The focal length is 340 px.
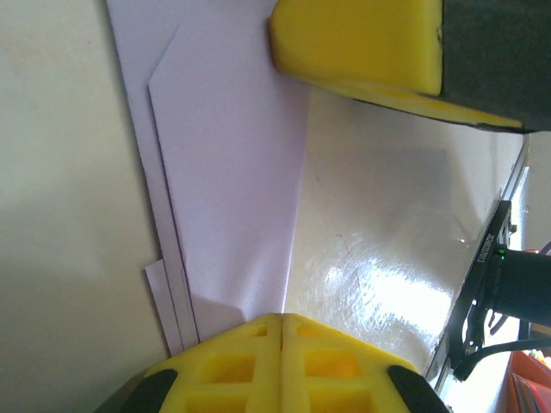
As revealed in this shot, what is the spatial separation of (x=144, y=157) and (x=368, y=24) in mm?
51

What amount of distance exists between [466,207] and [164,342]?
0.823ft

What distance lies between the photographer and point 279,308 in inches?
3.95

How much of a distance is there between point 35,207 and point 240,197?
1.69 inches

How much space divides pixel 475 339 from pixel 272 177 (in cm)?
28.9

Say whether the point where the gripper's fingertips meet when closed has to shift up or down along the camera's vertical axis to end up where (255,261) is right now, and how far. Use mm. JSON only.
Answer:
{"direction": "up", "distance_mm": 20}

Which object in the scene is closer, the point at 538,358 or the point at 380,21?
the point at 380,21

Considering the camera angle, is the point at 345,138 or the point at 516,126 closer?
the point at 516,126

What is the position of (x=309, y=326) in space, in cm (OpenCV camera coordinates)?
(0.8, 2.9, 8.2)

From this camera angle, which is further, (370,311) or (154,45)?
(370,311)

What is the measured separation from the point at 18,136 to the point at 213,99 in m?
0.037

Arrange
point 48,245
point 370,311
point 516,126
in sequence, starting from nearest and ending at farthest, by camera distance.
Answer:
point 48,245 < point 516,126 < point 370,311

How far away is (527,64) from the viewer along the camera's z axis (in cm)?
6.2

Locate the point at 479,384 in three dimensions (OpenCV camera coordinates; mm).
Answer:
(233, 204, 383)

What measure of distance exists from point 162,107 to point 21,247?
0.034 m

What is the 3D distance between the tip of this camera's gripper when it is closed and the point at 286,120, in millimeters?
59

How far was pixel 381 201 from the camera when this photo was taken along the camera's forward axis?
14.5 cm

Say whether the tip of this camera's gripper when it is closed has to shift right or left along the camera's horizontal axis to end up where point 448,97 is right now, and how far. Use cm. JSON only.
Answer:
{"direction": "right", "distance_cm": 3.2}

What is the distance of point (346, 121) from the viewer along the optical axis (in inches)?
4.59

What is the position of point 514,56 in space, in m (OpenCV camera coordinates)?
(0.044, -0.028, 0.062)

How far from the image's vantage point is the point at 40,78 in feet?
0.168

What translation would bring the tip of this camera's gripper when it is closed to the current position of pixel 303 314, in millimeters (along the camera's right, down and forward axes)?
(7, 0, 17)

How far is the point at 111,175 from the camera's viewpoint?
61 mm

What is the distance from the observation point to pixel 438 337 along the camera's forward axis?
237 millimetres

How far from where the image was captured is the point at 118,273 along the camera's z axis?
6.3 cm

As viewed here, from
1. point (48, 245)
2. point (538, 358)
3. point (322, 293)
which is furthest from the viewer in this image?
point (538, 358)

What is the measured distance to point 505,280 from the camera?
293mm
